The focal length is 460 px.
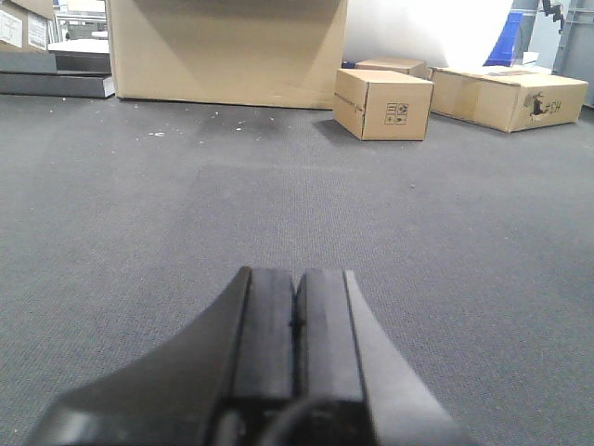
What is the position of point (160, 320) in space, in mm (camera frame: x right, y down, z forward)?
(-86, 81, 317)

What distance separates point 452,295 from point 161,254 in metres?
0.242

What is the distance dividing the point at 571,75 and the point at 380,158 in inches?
31.01

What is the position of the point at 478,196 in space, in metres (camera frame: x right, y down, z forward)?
(0.232, -0.007, 0.556)

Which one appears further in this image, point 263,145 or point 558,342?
point 263,145

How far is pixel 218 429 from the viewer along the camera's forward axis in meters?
0.063

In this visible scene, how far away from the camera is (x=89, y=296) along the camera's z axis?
336 mm

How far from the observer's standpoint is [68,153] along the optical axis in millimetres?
613

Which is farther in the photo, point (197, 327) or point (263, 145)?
point (263, 145)

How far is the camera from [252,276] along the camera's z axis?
4.45 inches

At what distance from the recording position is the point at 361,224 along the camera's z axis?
0.471 m

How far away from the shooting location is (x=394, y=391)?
74mm

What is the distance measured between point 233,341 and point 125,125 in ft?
2.388

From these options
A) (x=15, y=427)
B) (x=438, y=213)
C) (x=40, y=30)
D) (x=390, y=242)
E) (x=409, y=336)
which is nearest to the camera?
(x=15, y=427)

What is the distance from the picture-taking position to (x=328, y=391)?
0.249 feet

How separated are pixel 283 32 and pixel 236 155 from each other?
1.171 feet

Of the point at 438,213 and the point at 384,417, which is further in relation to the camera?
the point at 438,213

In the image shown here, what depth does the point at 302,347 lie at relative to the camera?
87 mm

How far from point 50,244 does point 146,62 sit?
1.864 feet

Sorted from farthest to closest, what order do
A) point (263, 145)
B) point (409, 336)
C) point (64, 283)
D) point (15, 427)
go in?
point (263, 145), point (64, 283), point (409, 336), point (15, 427)

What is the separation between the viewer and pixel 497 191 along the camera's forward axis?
57.6 centimetres

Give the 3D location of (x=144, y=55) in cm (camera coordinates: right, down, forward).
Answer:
(-26.7, -27.7, 87.3)

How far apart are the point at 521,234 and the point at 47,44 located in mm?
1077
